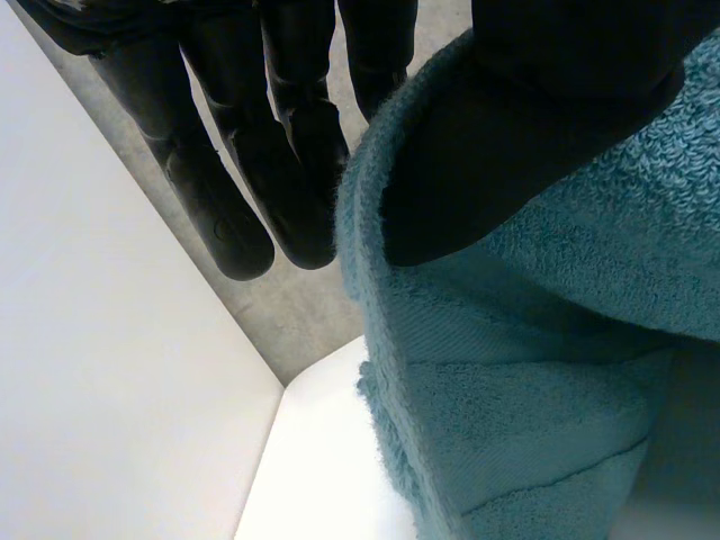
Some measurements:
Depth comparison of pixel <72, 424> and pixel <314, 279>: the farther is pixel <314, 279>.
Of pixel <68, 315> and pixel <281, 430>, the shallower in depth is pixel <68, 315>.
Measured from the camera, pixel <11, 275> is 346 mm away.
With pixel <246, 425> set to zero depth, pixel <331, 71> sits at 85 mm.
The direct distance between pixel <11, 275> and pixel <246, 425> works out to 299 mm.
